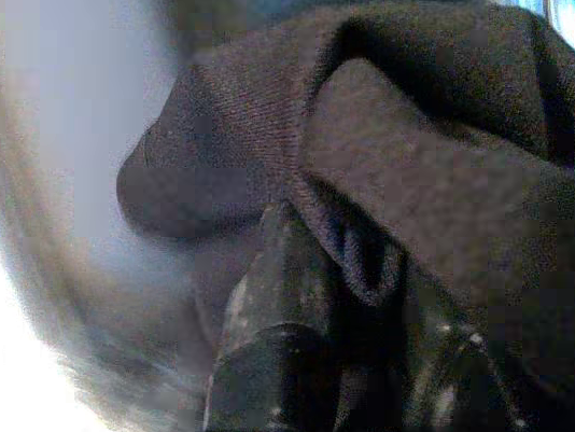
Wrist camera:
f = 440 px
Prompt: camera to the spot at pixel <62, 126> longer than camera to the spot at pixel <341, 25>? True or false?
Response: true

Prompt: Estimate the distance between the camera and the spot at pixel <90, 83>. A rough figure will do. Answer in a sentence.
Response: The camera is 6 inches from the spot at pixel <90, 83>.

Prompt: How far into the scene is the spot at pixel <216, 72>, counting from the camera? A rough figure will do. Answer in a sentence.
Response: I'd say 3 inches.

Prompt: does the camera sit more than 3 inches from the spot at pixel <358, 371>
True or false?
Response: false

Prompt: need distance the spot at pixel <372, 278> to the spot at pixel <90, 83>
A rough figure will do. Tell me briefly.
Response: About 5 inches, straight-line.

